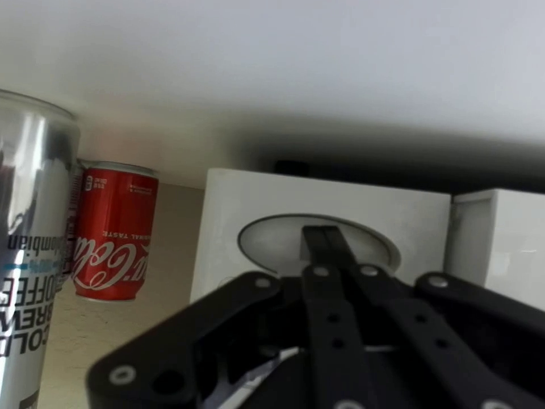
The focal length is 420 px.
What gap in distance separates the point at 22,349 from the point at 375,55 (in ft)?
0.57

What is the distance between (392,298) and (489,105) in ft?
0.18

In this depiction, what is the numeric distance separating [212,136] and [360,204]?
0.07 metres

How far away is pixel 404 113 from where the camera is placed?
126 mm

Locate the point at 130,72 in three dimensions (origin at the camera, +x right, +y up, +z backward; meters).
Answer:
(-0.041, 0.038, -0.119)

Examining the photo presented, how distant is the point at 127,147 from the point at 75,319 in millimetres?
273

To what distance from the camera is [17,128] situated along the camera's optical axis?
15.8 cm

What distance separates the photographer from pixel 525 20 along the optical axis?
7.1cm

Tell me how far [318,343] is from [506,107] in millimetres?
78

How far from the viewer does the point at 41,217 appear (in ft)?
0.56

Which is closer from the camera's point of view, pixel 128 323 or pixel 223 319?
pixel 223 319

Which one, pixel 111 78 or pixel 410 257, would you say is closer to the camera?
pixel 111 78

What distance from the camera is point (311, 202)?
0.605ft

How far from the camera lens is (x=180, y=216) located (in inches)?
19.78

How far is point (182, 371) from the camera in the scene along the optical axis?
0.09m

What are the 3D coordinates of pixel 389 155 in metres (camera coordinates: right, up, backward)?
(0.052, 0.022, -0.190)

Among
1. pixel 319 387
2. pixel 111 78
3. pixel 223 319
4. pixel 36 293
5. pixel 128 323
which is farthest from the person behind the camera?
pixel 128 323

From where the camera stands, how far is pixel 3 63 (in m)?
0.12

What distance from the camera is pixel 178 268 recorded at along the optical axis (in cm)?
50.2

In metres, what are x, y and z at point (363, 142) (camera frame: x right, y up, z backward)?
(0.037, 0.025, -0.171)

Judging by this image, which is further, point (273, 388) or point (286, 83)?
point (286, 83)

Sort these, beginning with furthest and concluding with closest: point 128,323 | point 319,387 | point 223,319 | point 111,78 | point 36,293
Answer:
point 128,323 > point 36,293 > point 111,78 > point 223,319 > point 319,387

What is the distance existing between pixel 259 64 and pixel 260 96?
0.03 m
